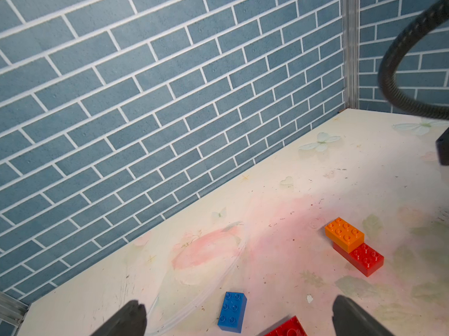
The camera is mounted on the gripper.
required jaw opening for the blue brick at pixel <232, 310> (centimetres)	3.6
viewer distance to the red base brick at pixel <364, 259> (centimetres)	28.6
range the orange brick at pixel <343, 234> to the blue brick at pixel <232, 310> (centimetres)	20.1
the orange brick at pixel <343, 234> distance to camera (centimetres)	30.5
